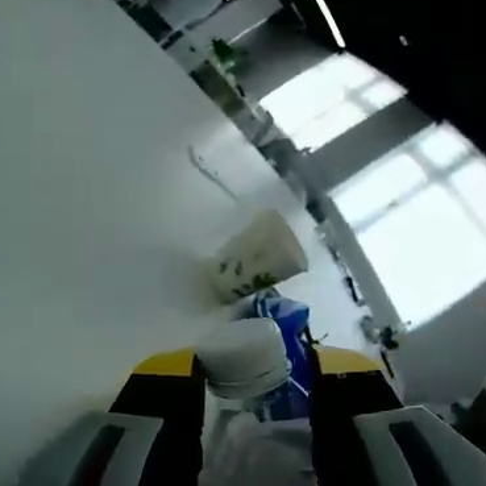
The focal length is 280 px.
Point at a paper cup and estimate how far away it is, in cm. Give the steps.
Location: (265, 254)
Edges: (240, 231), (268, 287)
Span in pixels = √((268 − 240)² + (287 − 231)²) = 63 px
Actual span ≈ 5.6 cm
Distance = focal length × actual span ÷ span in pixels = 280 × 5.6 ÷ 63 = 24.9 cm
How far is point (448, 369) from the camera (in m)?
1.67
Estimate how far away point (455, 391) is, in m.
1.54
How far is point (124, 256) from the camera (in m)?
0.18
